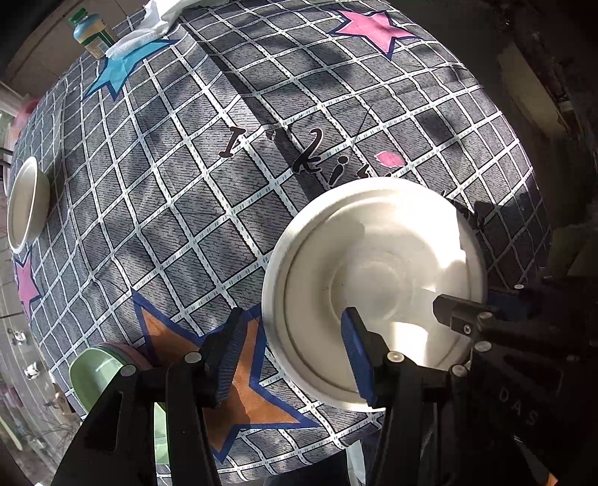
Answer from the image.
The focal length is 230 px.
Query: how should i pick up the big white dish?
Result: grip it gently by the rim and keep it level as you lift.
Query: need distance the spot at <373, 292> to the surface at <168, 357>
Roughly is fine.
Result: About 20 cm apart.
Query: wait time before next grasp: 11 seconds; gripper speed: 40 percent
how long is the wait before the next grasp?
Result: 11 seconds
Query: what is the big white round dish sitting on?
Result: it's sitting on the grey checked cloth with stars on it.
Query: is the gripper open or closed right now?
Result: the gripper is open, with a gap between its fingers.
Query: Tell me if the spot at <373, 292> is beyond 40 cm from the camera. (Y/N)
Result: N
